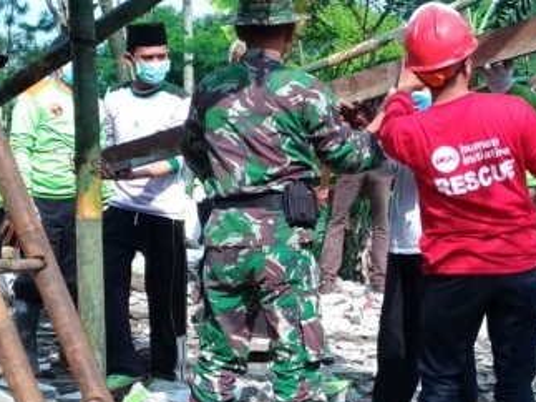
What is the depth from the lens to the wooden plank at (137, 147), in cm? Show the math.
Edge pixels: (101, 162), (180, 138)
Real span across the view ≈ 33.9 cm
Span in the image = √((180 − 101)² + (162 − 138)²) = 83 px
Focal length ≈ 1150 px
Distance = focal length × real span ÷ span in the image = 1150 × 33.9 ÷ 83 = 469.7 cm
